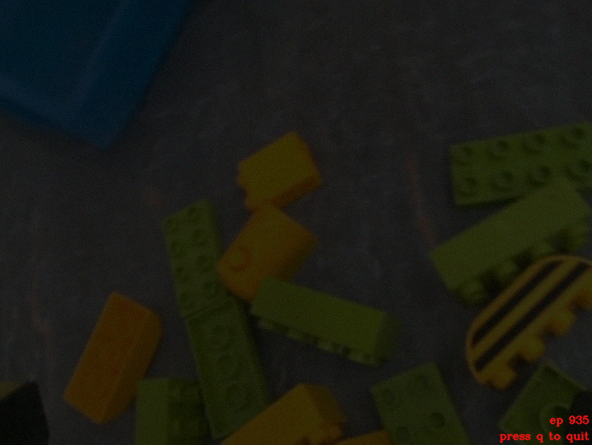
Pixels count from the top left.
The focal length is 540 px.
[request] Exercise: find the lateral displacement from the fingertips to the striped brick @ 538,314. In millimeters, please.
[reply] right by 89 millimeters
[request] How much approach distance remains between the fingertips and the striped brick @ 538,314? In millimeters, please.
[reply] 100 millimeters
